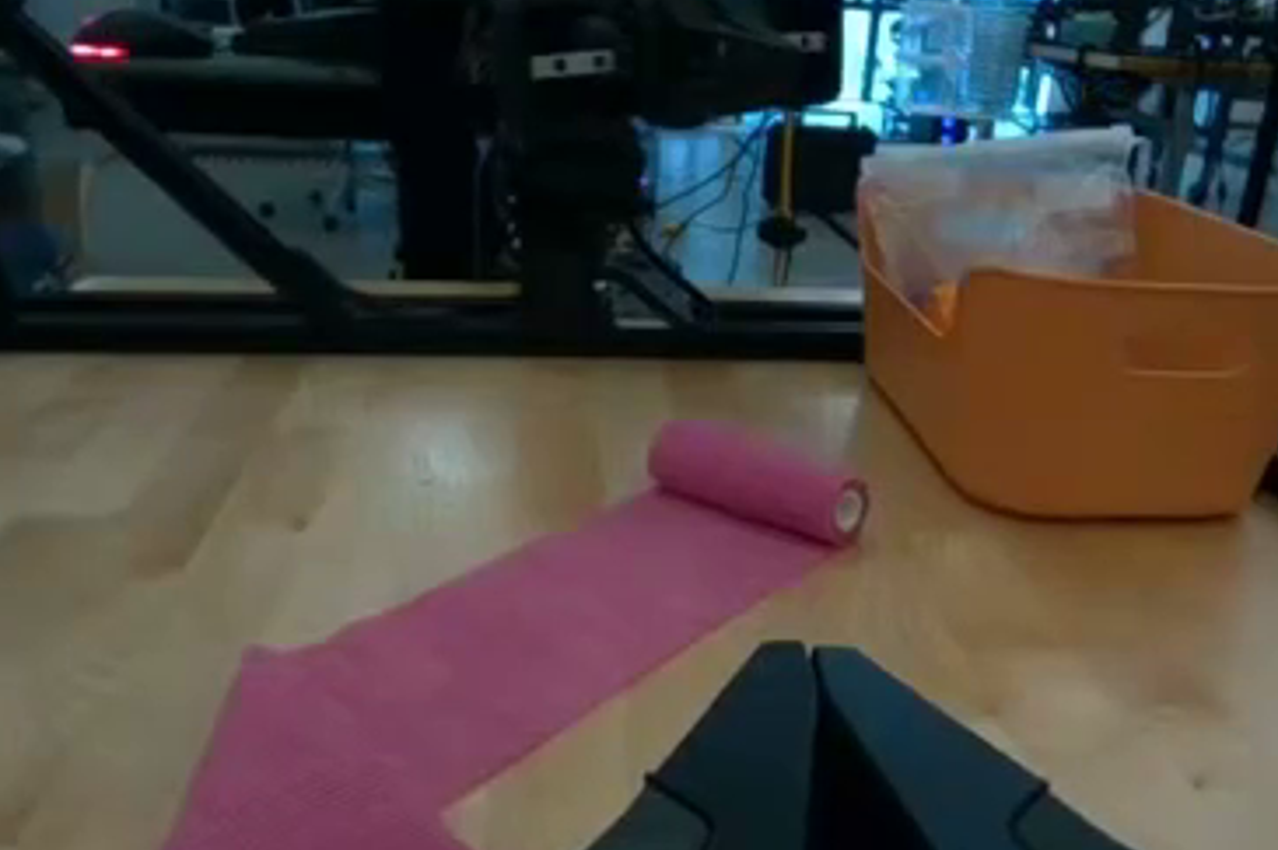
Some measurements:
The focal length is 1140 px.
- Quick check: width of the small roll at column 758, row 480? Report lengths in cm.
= 3.8
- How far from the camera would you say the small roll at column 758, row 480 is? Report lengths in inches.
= 19.9
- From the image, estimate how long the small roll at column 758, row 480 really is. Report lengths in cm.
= 10.7
